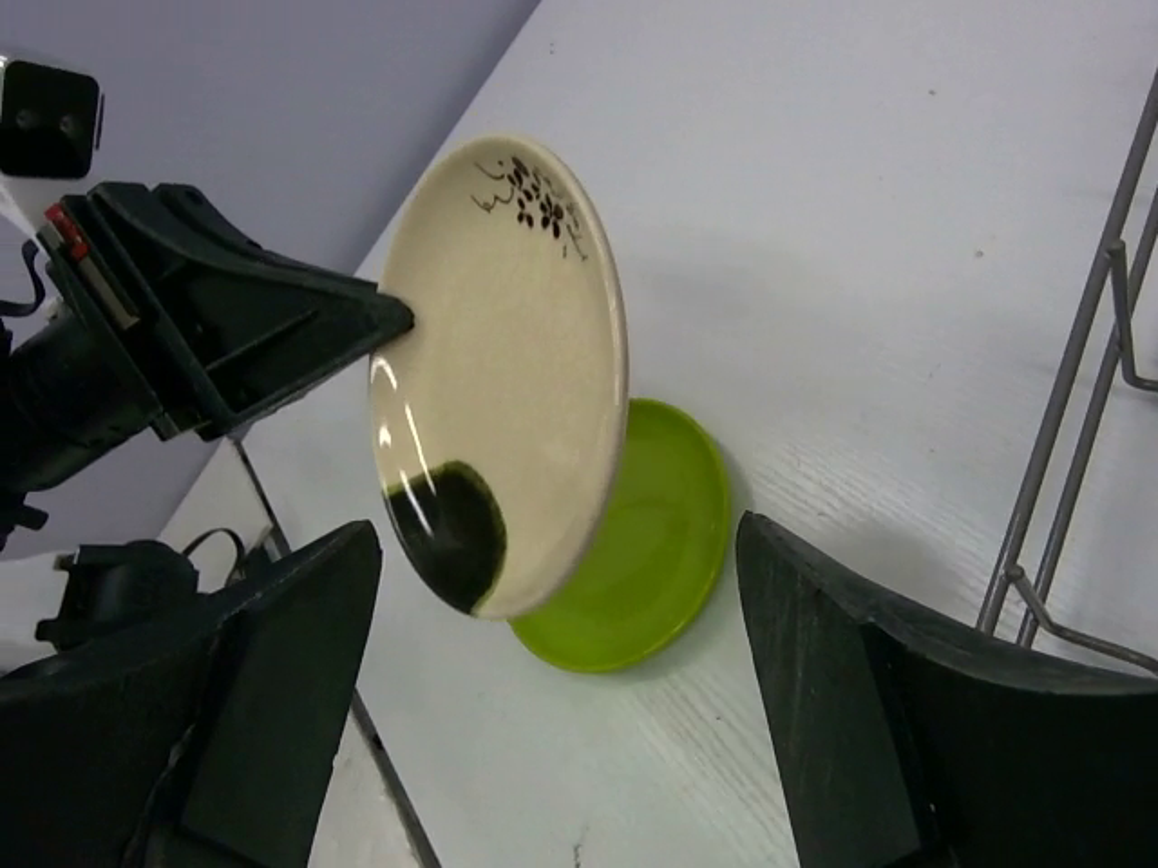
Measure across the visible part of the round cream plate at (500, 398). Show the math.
Physical span ≈ 14.1 cm
Opposite edges: (499, 136), (499, 617)
Apparent span = 617 - 136 = 481 px
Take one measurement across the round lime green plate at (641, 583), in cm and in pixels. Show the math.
Physical span ≈ 13.6 cm
Opposite edges: (576, 669), (705, 433)
Apparent span = sqrt((705 - 576)^2 + (669 - 433)^2) = 269 px
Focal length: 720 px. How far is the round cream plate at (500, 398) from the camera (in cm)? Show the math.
Distance from the camera = focal length * physical span / apparent span = 720 * 14.1 / 481 = 21.1 cm
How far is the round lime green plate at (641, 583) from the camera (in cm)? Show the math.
Distance from the camera = focal length * physical span / apparent span = 720 * 13.6 / 269 = 36.4 cm
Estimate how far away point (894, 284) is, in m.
0.343
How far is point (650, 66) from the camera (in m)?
0.542
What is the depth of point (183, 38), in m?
0.593
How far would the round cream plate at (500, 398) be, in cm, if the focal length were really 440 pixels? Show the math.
Distance from the camera = focal length * physical span / apparent span = 440 * 14.1 / 481 = 12.9 cm
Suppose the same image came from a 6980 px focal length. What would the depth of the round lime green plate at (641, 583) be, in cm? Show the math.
Distance from the camera = focal length * physical span / apparent span = 6980 * 13.6 / 269 = 352.9 cm
